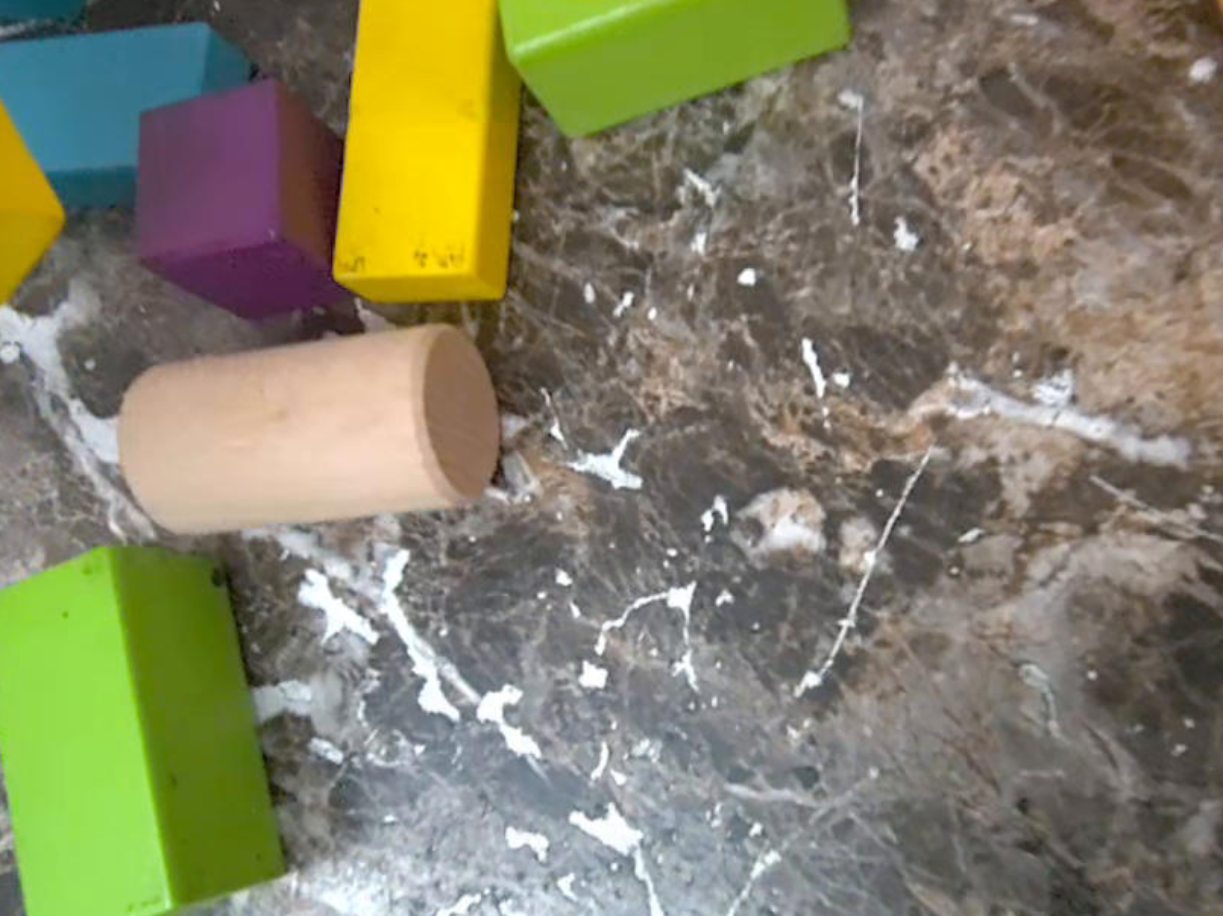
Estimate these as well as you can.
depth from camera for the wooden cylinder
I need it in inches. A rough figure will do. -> Maybe 7in.
